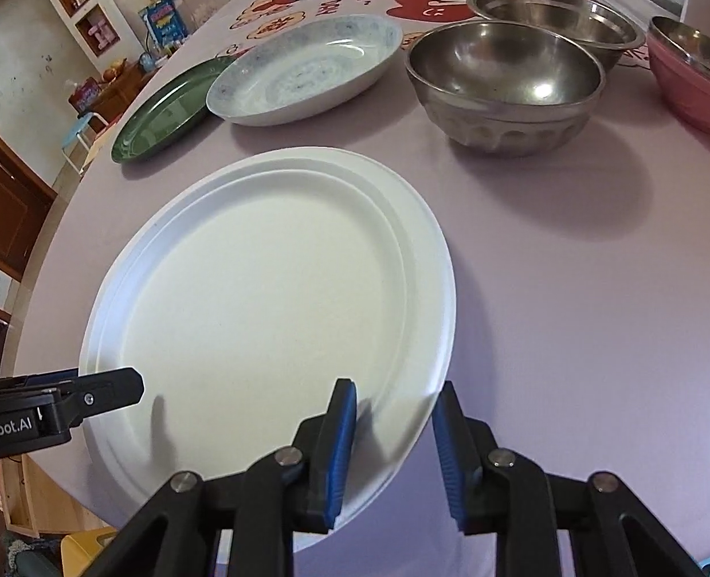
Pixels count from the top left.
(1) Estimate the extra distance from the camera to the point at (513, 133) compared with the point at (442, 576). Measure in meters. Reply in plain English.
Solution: Depth difference is 0.037 metres.
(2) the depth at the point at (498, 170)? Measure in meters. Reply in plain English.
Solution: I'd say 0.181 metres.
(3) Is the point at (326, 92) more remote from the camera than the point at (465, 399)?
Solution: yep
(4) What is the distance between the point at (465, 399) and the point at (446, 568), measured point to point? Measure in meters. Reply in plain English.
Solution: The distance is about 0.075 metres.
